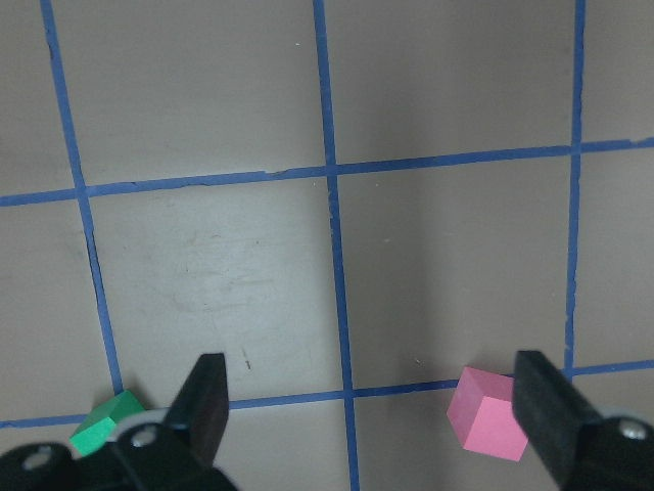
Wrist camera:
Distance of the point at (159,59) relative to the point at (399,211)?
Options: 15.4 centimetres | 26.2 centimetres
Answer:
26.2 centimetres
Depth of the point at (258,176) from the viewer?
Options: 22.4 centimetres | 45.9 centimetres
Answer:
45.9 centimetres
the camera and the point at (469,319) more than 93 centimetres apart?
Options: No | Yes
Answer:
No
